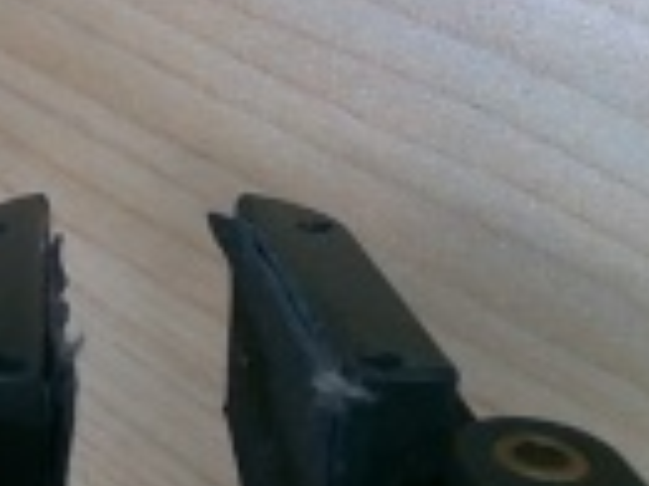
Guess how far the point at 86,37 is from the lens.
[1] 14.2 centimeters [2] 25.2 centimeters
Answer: [1] 14.2 centimeters
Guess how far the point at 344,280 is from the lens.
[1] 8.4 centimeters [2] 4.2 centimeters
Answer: [1] 8.4 centimeters
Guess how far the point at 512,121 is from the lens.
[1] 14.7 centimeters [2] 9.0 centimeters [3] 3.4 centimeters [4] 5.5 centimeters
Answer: [1] 14.7 centimeters
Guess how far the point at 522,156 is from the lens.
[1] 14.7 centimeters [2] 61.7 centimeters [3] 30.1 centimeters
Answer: [1] 14.7 centimeters
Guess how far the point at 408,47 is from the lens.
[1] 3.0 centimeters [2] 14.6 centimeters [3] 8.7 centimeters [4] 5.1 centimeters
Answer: [2] 14.6 centimeters
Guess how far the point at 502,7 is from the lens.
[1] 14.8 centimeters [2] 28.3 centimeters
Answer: [1] 14.8 centimeters
